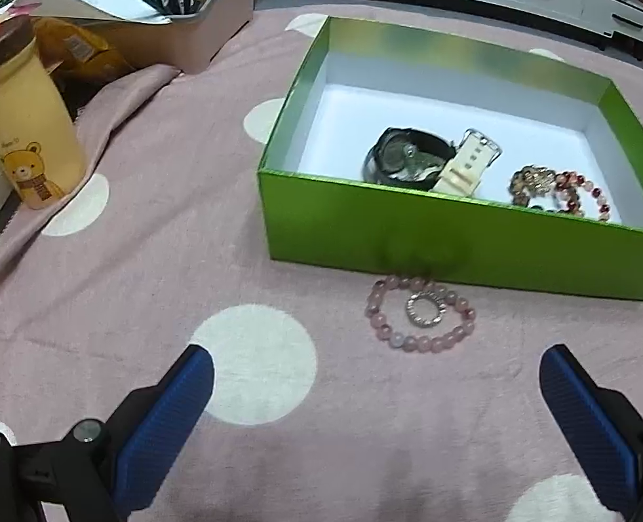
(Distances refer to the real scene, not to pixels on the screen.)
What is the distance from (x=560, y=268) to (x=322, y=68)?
9.78 inches

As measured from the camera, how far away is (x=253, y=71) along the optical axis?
1.227 feet

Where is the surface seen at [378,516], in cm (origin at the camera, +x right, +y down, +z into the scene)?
(2.3, 12.4, 16.5)

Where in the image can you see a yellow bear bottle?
[25,119]

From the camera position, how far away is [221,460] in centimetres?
18.0

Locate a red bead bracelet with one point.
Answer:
(564,194)

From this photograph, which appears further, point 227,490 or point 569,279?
point 569,279

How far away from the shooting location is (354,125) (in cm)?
32.2

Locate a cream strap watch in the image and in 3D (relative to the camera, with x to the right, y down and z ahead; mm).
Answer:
(467, 164), at (83, -56, 216)

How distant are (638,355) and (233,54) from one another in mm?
468

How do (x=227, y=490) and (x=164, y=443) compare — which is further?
(x=227, y=490)

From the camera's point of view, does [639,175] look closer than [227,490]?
No

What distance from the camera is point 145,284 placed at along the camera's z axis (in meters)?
0.23

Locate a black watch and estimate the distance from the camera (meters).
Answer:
[408,154], 0.276 meters

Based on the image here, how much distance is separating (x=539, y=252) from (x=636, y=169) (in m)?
0.16

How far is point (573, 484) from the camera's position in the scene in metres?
0.16

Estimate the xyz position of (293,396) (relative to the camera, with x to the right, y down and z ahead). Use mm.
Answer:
(-16, 70, 200)

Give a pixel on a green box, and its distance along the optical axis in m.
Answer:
[440,236], 0.204 m

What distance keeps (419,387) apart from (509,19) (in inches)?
79.48

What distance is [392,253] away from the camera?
0.727 ft

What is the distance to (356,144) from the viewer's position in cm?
30.8

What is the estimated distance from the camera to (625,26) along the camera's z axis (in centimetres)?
139.4

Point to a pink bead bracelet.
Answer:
[419,311]
